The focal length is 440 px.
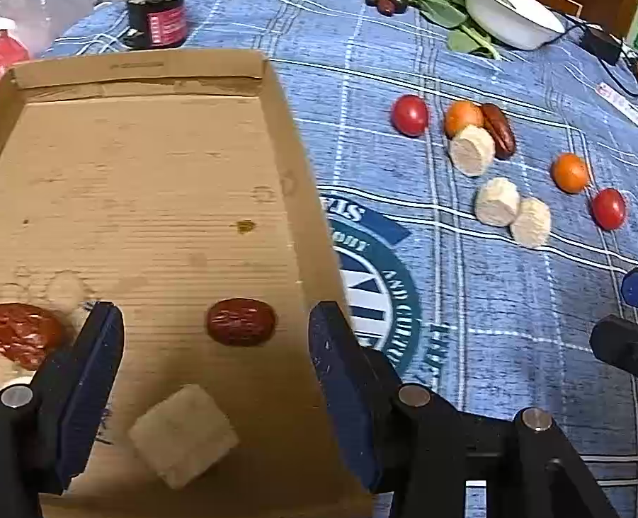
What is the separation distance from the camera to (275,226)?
248 millimetres

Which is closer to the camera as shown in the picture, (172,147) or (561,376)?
(561,376)

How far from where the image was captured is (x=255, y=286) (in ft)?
0.73

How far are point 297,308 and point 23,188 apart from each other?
0.600 feet

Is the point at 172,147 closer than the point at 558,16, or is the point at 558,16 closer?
the point at 172,147

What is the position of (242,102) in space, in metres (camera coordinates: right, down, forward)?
(-0.056, -0.120, 0.315)

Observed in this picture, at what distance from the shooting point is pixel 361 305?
0.761ft

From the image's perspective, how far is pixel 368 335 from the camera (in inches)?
8.74

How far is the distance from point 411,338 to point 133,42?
336 mm

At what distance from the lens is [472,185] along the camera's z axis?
30.3 centimetres

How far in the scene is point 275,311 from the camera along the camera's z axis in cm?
21.5

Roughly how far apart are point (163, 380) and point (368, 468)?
0.426 ft

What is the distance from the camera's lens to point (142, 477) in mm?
153

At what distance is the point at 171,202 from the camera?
24.2 centimetres

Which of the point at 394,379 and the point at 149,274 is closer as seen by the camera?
the point at 394,379

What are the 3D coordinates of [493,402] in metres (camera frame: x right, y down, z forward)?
(0.094, 0.076, 0.209)

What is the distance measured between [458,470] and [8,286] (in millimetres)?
218
